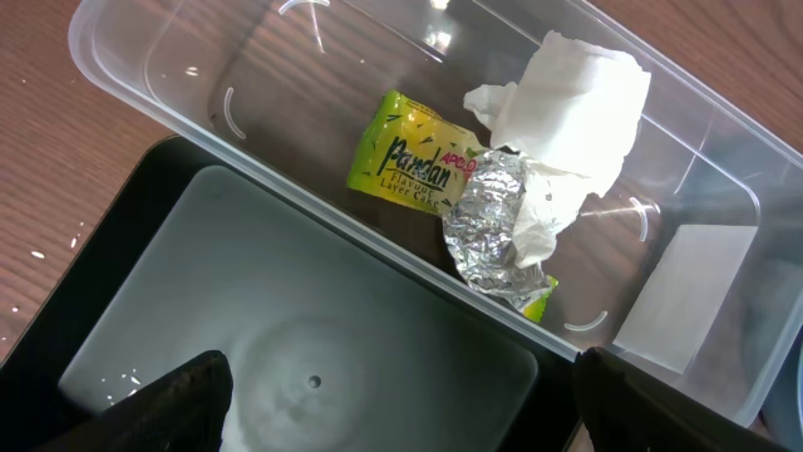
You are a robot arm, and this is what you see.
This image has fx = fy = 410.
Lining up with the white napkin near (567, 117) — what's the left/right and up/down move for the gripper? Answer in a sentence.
Shift it 3.2 in to the right and 1.3 in up.
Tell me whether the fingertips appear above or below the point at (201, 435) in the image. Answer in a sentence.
The fingertips appear above the point at (201, 435) in the image.
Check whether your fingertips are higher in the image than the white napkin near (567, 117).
No.
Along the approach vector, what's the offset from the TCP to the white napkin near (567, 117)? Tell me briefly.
About 5.2 in, forward only.
